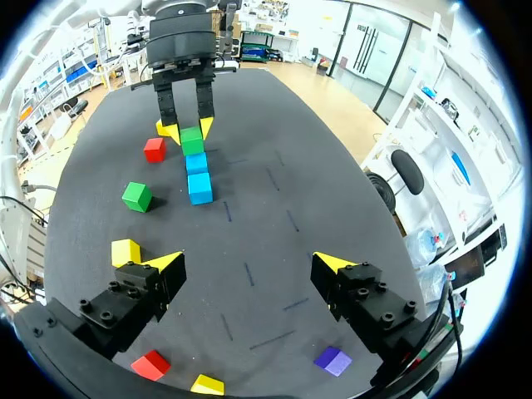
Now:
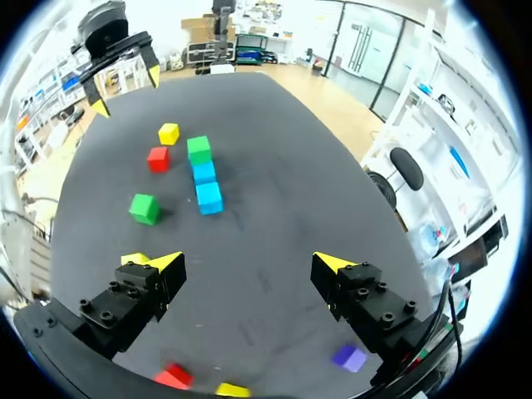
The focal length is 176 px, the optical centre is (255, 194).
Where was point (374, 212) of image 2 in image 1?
[370, 211]
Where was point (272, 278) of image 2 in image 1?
[259, 273]
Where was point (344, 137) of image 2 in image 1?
[346, 138]
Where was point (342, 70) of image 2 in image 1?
[347, 70]
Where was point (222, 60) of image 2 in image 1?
[227, 56]
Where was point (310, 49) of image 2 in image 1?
[316, 48]
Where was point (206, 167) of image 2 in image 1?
[199, 158]
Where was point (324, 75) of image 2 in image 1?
[329, 75]
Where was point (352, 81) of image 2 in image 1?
[356, 81]
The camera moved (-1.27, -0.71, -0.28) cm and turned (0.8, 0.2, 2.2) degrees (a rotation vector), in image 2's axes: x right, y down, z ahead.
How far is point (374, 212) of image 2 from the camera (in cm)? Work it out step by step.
Same point in image 1: (370, 211)
Lens distortion: too large to triangulate
Estimated depth ≈ 27.1 cm
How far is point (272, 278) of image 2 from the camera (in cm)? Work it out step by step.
Same point in image 1: (259, 273)
Lens distortion: too large to triangulate
Estimated depth ≈ 19.6 cm
